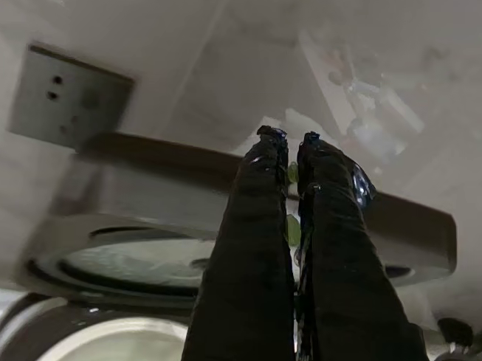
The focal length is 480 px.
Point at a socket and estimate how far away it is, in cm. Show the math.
Pixel: (71, 99)
Edges: (18, 85), (118, 122)
Apparent span = √((118 − 18)² + (122 − 85)²) = 107 px
Real span ≈ 8.6 cm
Depth = focal length × real span / apparent span = 480 × 8.6 / 107 = 38.6 cm
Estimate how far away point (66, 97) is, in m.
0.41
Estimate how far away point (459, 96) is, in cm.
46.2
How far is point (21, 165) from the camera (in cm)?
45.6
